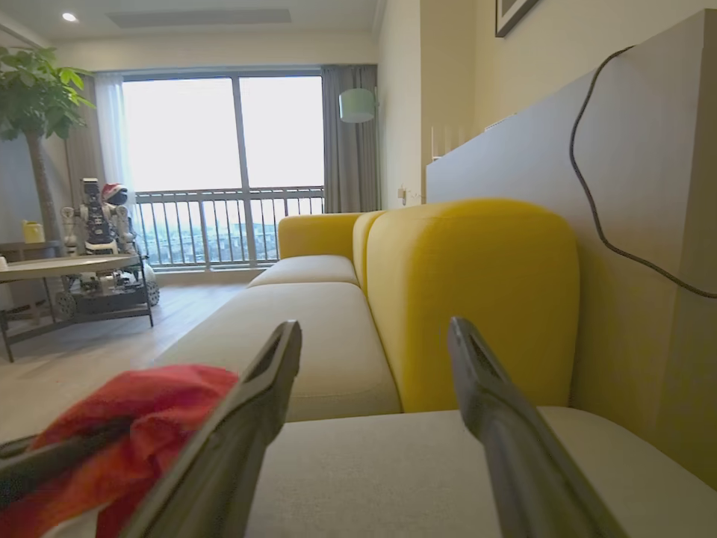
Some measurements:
Operator: Can you tell if the yellow back cushion at (473, 298) is more than 0.3 m away from the camera? Answer yes or no.
Robot: yes
Operator: how far away is the garment at (141, 420) from the camera in this shot
I need it in m. Reply in plain English.
Robot: The distance between the camera and the garment at (141, 420) comes out to 0.2 m.
Operator: Seen from the camera, which is farther off, pixel (91, 236) or pixel (92, 378)? Reply in plain English.
Robot: Ranking pixel (91, 236) and pixel (92, 378) by depth, the farther comes out as pixel (91, 236).
Operator: Pixel (91, 236) to the garment at (141, 420), how far? I need it in m. Reply in plain English.
Robot: From pixel (91, 236) to the garment at (141, 420) it is 2.8 m.
